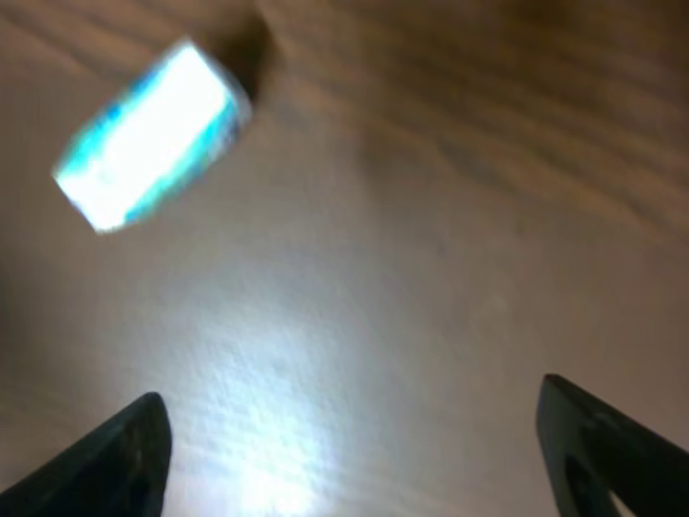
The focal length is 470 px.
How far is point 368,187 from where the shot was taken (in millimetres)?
220

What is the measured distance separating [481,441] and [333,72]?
0.639 feet

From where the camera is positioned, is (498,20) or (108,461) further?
(498,20)

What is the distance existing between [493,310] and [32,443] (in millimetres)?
250

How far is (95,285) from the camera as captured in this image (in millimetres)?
231

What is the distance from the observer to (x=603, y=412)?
7.4 cm

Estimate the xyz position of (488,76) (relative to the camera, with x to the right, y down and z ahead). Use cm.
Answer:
(6.6, -8.3, 21.1)

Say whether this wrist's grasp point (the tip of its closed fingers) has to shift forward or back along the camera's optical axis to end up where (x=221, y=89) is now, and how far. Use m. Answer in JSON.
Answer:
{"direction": "forward", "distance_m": 0.072}

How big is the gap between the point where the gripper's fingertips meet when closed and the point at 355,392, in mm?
144

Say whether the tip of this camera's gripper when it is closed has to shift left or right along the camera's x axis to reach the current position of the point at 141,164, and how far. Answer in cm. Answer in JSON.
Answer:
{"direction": "left", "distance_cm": 7.4}

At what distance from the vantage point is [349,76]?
21.2cm

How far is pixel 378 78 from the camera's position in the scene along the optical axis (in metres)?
0.212

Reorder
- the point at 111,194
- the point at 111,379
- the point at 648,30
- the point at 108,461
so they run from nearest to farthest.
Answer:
the point at 108,461
the point at 111,194
the point at 648,30
the point at 111,379

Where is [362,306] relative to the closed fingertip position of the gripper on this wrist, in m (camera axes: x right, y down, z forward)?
(0.010, -0.011, 0.133)

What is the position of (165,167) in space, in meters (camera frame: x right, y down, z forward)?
(-0.066, -0.034, 0.172)

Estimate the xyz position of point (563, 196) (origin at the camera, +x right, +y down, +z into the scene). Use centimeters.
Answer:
(10.2, -2.9, 21.8)

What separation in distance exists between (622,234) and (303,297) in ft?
0.508

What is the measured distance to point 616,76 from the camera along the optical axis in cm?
21.0

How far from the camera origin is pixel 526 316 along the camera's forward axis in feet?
0.744

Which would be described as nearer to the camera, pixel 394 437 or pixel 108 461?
pixel 108 461

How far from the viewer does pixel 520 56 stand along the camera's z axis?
20.9 centimetres

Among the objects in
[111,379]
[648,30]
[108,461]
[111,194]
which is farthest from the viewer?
[111,379]

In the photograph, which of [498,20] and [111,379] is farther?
[111,379]

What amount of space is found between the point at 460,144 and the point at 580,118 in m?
0.056

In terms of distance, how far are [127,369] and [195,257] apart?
7.0 cm

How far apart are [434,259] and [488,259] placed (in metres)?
0.026

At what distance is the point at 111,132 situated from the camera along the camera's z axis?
0.169 m
